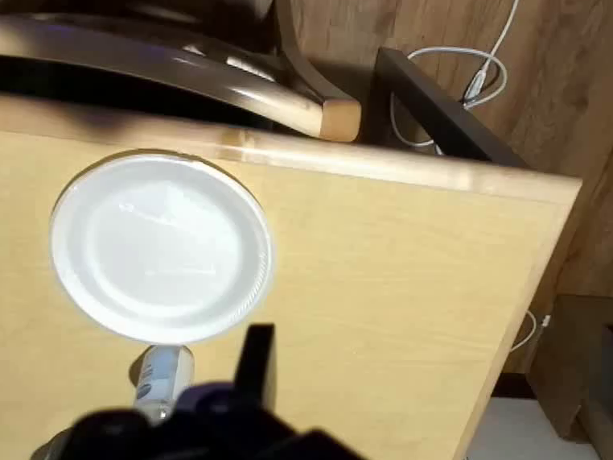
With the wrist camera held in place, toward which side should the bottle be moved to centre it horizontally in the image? right
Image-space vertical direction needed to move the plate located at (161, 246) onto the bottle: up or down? down
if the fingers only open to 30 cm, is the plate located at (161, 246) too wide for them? no
